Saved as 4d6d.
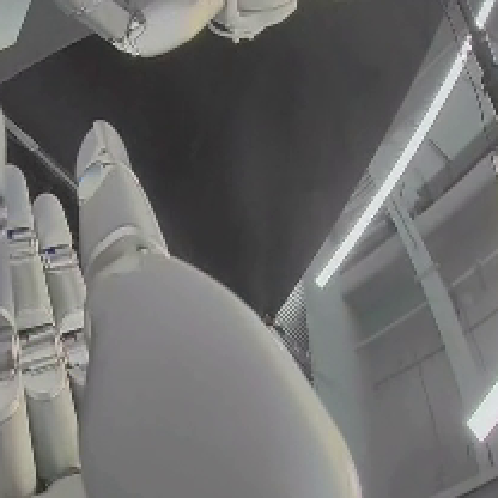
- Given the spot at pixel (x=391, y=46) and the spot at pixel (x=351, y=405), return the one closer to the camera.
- the spot at pixel (x=391, y=46)
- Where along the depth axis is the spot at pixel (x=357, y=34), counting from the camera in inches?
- 39.5 inches
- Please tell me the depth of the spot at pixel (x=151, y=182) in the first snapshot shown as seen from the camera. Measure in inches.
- 37.6 inches
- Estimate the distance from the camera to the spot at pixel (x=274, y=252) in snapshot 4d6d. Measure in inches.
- 44.6 inches
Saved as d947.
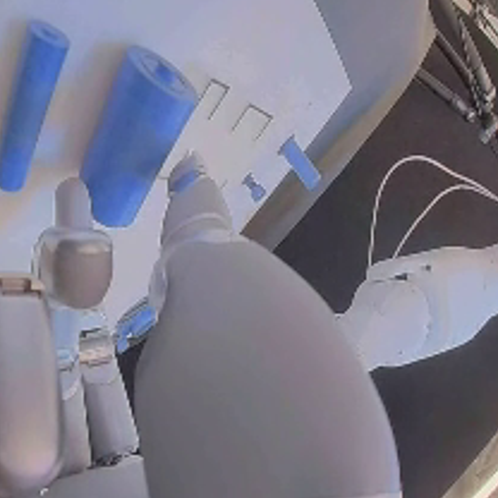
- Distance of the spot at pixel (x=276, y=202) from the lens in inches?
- 20.0 inches
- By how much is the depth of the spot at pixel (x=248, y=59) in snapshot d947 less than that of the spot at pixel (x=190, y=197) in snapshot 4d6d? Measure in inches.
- 32.1 inches
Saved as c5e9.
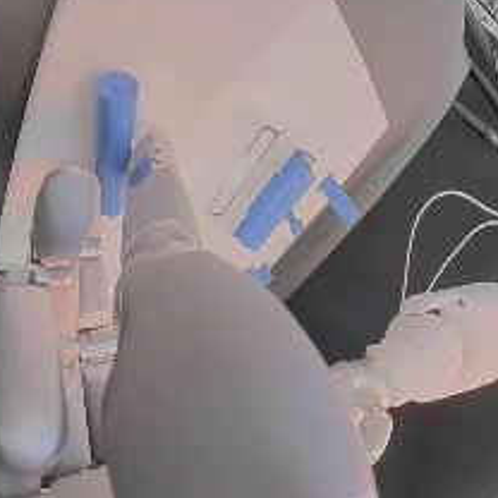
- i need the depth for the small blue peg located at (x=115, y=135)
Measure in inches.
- 4.1 inches
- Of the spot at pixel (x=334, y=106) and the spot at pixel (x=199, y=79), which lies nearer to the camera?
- the spot at pixel (x=199, y=79)
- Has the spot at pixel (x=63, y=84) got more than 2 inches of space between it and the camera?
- yep
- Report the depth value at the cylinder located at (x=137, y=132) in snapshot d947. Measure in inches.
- 4.3 inches
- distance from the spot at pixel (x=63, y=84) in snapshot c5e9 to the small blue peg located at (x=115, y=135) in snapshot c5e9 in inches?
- 0.9 inches
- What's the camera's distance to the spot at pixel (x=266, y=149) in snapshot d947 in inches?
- 11.5 inches
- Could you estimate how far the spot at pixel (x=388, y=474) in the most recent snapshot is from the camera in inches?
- 36.2 inches
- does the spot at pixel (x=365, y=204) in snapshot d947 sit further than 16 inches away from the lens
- yep
